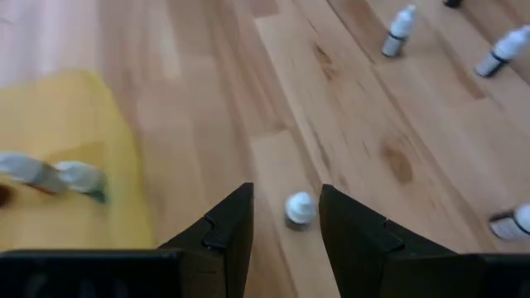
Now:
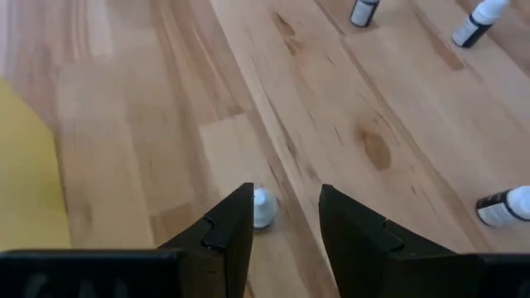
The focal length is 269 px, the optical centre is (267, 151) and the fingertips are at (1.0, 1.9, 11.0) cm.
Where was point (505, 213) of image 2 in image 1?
[513, 227]
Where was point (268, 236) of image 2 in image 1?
[305, 232]
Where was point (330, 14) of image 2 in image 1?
[363, 46]
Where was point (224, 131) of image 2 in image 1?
[271, 144]
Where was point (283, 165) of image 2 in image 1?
[319, 175]
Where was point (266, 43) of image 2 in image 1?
[306, 70]
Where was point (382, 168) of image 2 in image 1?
[404, 182]
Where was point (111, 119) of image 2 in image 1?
[180, 129]
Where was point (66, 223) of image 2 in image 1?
[145, 214]
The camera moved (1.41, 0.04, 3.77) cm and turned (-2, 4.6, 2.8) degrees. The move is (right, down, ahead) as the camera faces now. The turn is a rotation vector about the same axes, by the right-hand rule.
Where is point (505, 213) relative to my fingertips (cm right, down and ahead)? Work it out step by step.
In image 1: (513, 227)
Lens distortion: small
Without the rotation = (513, 227) rotated by (2, -4.6, -2.8) degrees = (477, 202)
Parallax in x = 477 - 505 = -28 px
Pixels from centre = 477 - 267 = 210 px
Depth = (focal length * move right - pixels from centre * move ahead) / parallax = (269 * 1.41 - 210 * 3.77) / (-28) = (379.29 - 791.7) / (-28) = -412.41 / (-28) = 14.7 cm
Right of the camera ~ 13.2 cm
Down from the camera ~ 3.5 cm
Offset = (right, down, depth) - fingertips = (13.2, 3.5, 14.7) - (1.0, 1.9, 11.0) = (12.2, 1.6, 3.7) cm
Between the fingers? no
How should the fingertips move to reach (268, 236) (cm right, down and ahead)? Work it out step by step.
In image 1: (305, 232)
Lens distortion: small
Without the rotation = (305, 232) rotated by (2, -4.6, -2.8) degrees = (287, 220)
Parallax in x = 287 - 268 = 19 px
Pixels from centre = 287 - 267 = 20 px
Depth = (focal length * move right - pixels from centre * move ahead) / parallax = (269 * 1.41 - 20 * 3.77) / 19 = (379.29 - 75.4) / 19 = 303.89 / 19 = 16.0 cm
Right of the camera = (x - centre x) * depth / focal length = (268 - 267) * 16.0 / 269 = 0.1 cm
Down from the camera = (y - centre y) * depth / focal length = (236 - 151) * 16.0 / 269 = 5.1 cm
Offset = (right, down, depth) - fingertips = (0.1, 5.1, 16.0) - (1.0, 1.9, 11.0) = (-0.9, 3.2, 5.0) cm
Between the fingers? no
